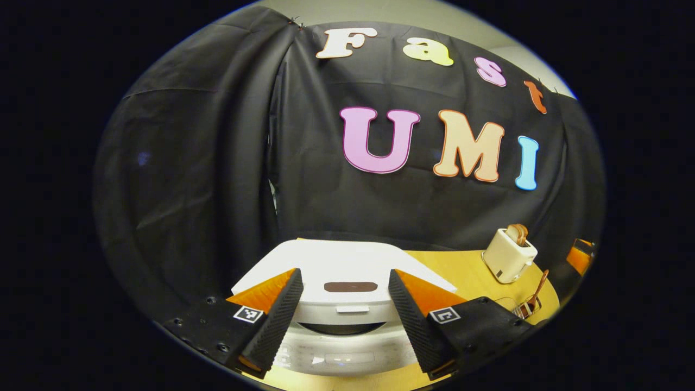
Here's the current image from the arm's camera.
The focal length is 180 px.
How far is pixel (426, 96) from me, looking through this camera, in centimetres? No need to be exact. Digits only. 50
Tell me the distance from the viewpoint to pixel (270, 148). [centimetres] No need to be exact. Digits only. 62
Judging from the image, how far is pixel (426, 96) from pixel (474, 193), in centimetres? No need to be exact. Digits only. 48
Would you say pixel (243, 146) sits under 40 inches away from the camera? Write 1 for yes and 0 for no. 1
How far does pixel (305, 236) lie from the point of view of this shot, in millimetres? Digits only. 775
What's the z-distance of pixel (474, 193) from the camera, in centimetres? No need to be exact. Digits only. 58
